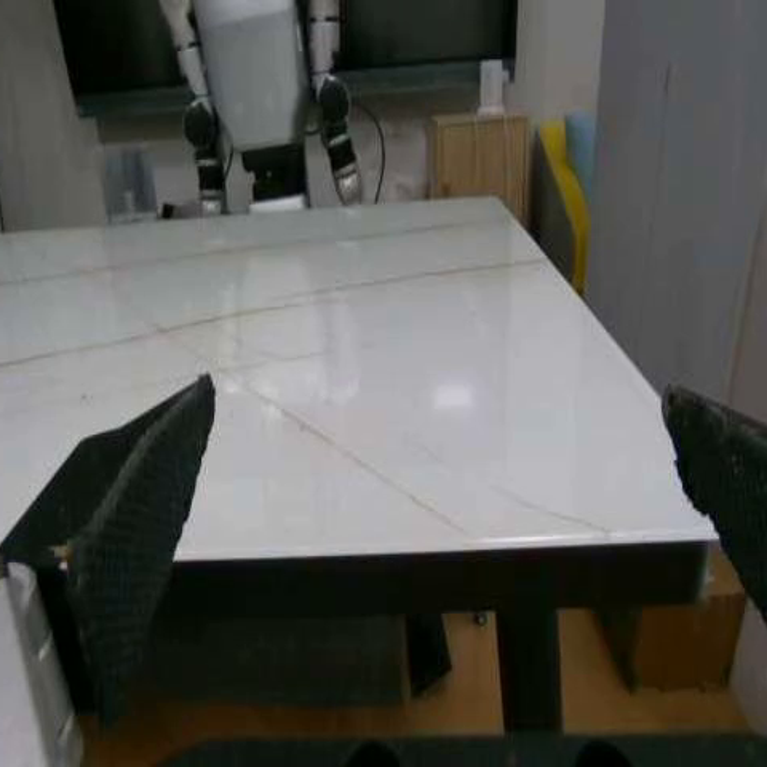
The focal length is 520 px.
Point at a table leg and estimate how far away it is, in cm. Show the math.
Position in the image: (526, 635)
Opposite edges: (500, 672), (559, 669)
Span in pixels = √((559 − 500)² + (672 − 669)²) = 59 px
Real span ≈ 4.2 cm
Distance from the camera = focal length × real span ÷ span in pixels = 520 × 4.2 ÷ 59 = 37.0 cm
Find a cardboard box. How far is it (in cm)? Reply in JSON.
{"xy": [665, 647], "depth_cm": 103.1}
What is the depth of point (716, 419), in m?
0.101
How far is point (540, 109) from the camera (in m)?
2.344
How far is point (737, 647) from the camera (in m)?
1.023
